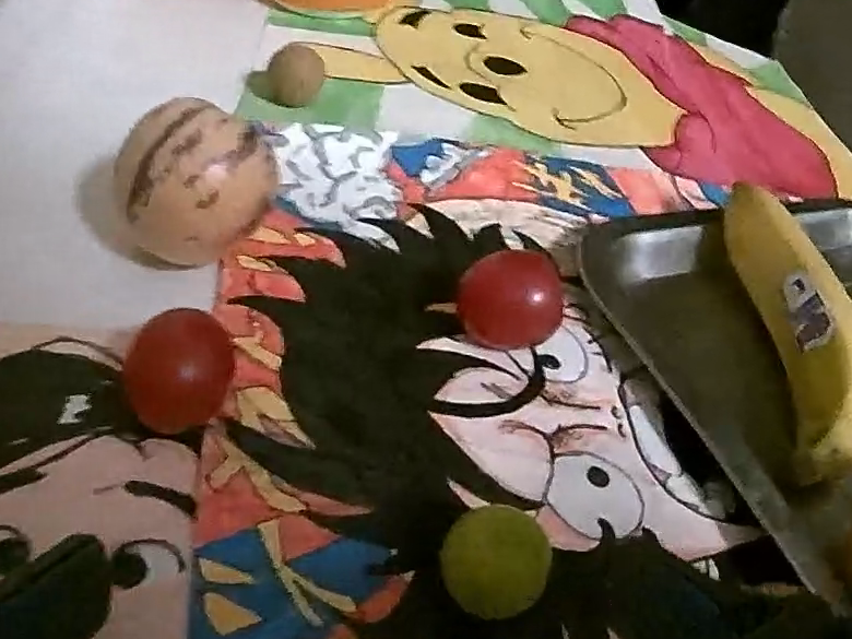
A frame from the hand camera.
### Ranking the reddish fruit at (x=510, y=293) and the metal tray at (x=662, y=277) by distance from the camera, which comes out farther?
The metal tray.

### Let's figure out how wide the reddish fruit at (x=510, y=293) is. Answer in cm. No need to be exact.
3 centimeters.

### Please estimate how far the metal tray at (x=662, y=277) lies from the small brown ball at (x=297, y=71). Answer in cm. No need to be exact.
17 centimeters.

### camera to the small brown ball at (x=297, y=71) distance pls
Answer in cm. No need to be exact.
34 centimeters.

